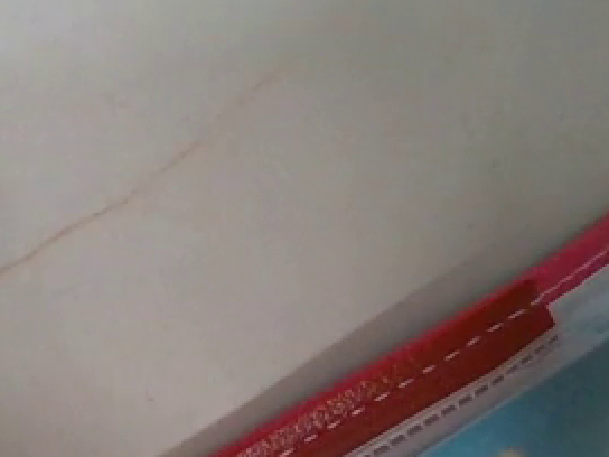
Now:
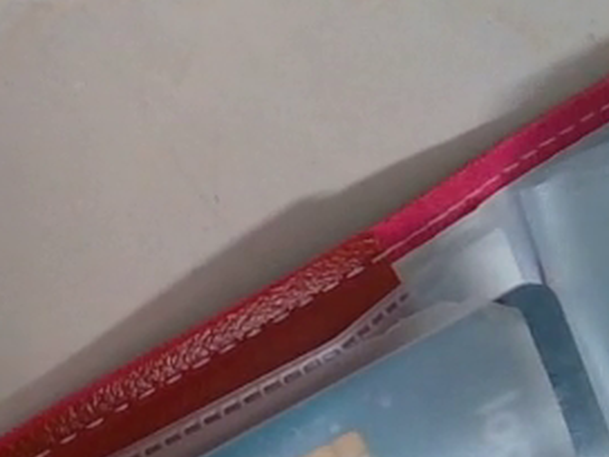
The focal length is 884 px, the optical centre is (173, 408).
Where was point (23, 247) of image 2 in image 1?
[340, 186]
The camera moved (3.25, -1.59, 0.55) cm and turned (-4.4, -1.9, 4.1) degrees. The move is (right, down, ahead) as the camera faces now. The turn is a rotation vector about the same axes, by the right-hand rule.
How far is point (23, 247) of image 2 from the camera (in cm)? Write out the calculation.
In image 1: (340, 186)
Lens distortion: small
Corrected for the turn = (340, 186) rotated by (4.4, 1.9, -4.1) degrees = (356, 98)
Parallax in x = 356 − 23 = 333 px
Pixels from centre = 356 − 173 = 183 px
Depth = (focal length × move right − pixels from centre × move ahead) ÷ parallax = (884 × 3.25 − 183 × 0.55) ÷ 333 = (2873 − 100.65) ÷ 333 = 2772.35 ÷ 333 = 8.3 cm
